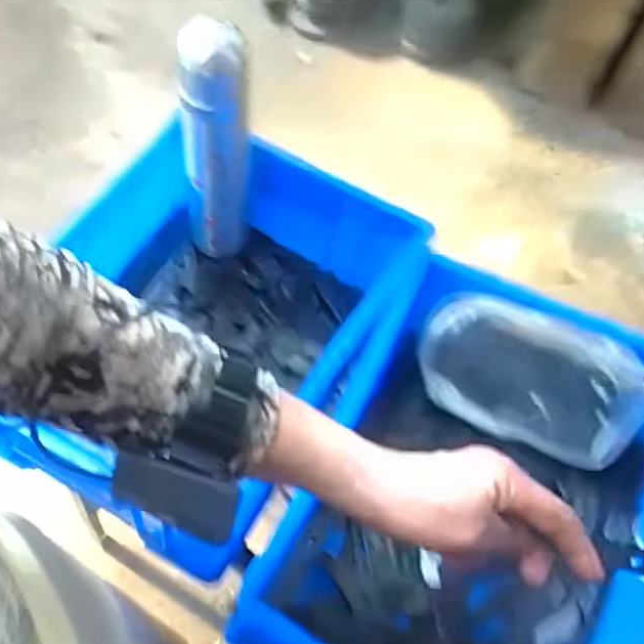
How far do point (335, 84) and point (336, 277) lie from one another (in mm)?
1413

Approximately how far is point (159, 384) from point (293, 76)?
6.018ft

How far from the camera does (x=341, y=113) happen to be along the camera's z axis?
77.80 inches

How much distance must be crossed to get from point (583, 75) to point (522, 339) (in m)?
1.66

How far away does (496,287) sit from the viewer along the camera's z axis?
684 millimetres

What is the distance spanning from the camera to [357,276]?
30.44 inches

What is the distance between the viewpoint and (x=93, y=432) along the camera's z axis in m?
0.34

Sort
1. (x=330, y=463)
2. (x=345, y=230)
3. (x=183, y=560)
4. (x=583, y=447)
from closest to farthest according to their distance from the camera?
(x=330, y=463) → (x=183, y=560) → (x=583, y=447) → (x=345, y=230)

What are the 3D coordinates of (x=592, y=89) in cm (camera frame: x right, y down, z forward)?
(79.9, -69.1, 228.7)

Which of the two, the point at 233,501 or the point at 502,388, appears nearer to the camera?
the point at 233,501

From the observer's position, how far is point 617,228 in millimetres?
1864

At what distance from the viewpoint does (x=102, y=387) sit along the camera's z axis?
0.32 m

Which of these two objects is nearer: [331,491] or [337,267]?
[331,491]

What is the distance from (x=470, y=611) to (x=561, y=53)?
1.73 metres

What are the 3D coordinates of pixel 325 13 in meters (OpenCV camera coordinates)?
(-0.012, -0.956, 2.243)

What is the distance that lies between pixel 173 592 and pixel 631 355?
2.843ft

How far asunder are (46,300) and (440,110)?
187.4 centimetres

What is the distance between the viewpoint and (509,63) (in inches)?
79.96

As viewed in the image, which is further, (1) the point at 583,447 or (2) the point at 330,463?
(1) the point at 583,447

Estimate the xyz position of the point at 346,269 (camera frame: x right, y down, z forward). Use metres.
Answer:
(0.023, -0.056, 0.773)

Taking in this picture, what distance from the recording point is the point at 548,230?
182.6cm

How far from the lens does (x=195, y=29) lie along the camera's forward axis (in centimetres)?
60.1

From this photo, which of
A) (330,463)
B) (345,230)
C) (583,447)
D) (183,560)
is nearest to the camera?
(330,463)
